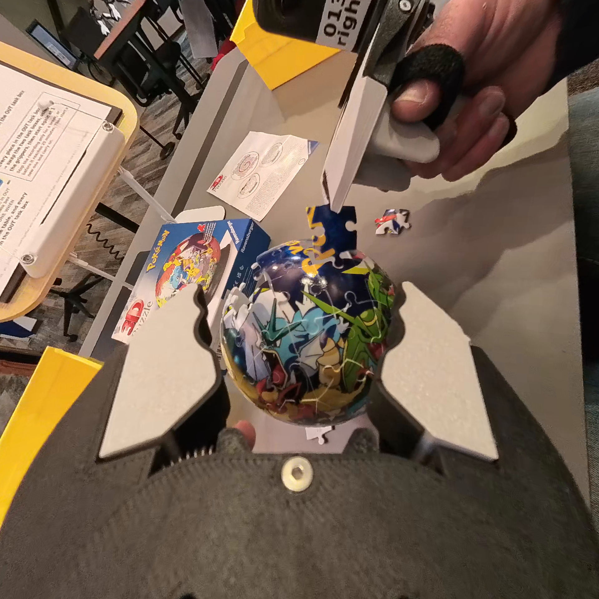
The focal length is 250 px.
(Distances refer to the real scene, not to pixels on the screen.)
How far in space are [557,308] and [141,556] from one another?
245mm

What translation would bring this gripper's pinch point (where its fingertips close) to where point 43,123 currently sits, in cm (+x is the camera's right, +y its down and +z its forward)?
(-32.5, -21.4, 17.6)

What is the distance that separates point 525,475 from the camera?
5.2 cm

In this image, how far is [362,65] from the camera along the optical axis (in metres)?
0.140

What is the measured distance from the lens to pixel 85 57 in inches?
89.49

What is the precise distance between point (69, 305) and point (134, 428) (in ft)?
9.838

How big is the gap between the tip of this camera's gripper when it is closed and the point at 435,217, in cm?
17.7

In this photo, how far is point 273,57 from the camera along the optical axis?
0.457 m

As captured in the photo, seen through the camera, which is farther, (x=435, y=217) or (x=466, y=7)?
(x=435, y=217)

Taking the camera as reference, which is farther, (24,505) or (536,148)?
(536,148)

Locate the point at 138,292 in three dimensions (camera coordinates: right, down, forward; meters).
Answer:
(-0.238, -0.010, 0.373)

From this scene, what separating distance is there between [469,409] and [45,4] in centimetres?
810.5

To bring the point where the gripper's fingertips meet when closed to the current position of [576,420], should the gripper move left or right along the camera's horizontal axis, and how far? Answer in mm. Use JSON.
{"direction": "right", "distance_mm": 165}

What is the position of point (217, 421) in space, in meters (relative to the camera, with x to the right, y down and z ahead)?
(-0.024, 0.035, 0.073)

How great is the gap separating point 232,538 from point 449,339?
8.1 cm

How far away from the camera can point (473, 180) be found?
235 millimetres

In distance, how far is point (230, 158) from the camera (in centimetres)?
50.7

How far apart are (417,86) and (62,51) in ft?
11.510

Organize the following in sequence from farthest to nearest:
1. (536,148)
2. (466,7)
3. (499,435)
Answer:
(536,148), (466,7), (499,435)

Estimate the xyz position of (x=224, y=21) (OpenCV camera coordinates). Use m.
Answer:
(-0.750, -2.779, 2.511)

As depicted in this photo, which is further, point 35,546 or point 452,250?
point 452,250

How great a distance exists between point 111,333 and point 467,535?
611 mm

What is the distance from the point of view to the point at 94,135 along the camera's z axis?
0.327m

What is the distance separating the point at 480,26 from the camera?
0.133 metres

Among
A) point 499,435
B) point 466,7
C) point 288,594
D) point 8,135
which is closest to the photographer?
point 288,594

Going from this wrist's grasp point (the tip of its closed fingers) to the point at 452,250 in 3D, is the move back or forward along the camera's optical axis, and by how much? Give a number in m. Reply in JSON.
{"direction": "forward", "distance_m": 0.079}

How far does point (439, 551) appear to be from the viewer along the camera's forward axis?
4.0 cm
